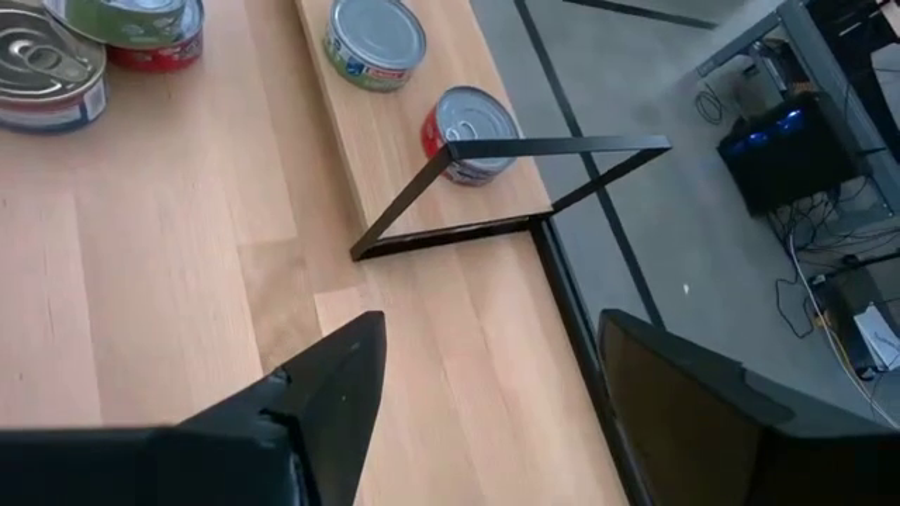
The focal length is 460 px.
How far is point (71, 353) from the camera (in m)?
0.278
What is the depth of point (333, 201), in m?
0.399
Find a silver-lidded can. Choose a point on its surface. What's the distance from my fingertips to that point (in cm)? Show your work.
Where the fingertips would meet: at (490, 329), depth: about 10.9 cm
Silver-lidded can: at (376, 40), depth: about 38.0 cm
Forward = object depth - fingertip depth = 38.0 - 10.9 = 27.1 cm
Right of the fingertips: about -6.8 cm
Down from the fingertips: about -19.4 cm
Straight-line distance = sqrt(forward^2 + right^2 + down^2) = sqrt(27.1^2 + (-6.8)^2 + (-19.4)^2) = 34.0 cm
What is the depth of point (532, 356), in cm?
44.1
